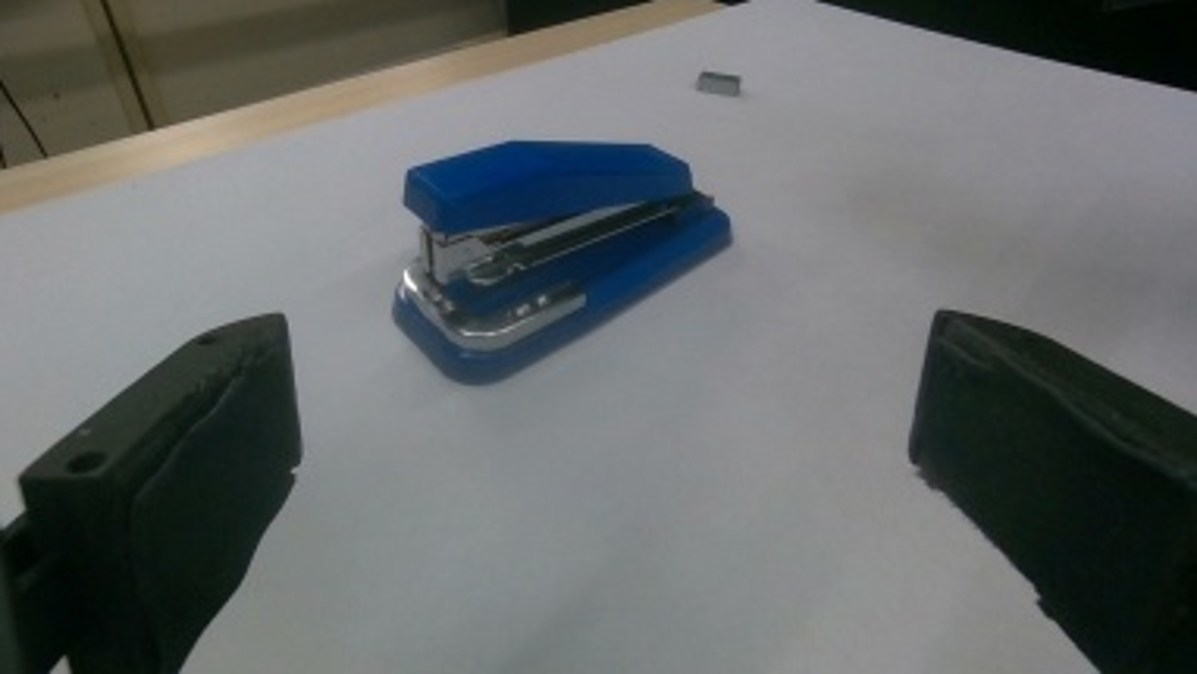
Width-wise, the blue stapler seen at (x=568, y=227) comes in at 7 cm.
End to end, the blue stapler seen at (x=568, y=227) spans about 12 cm.
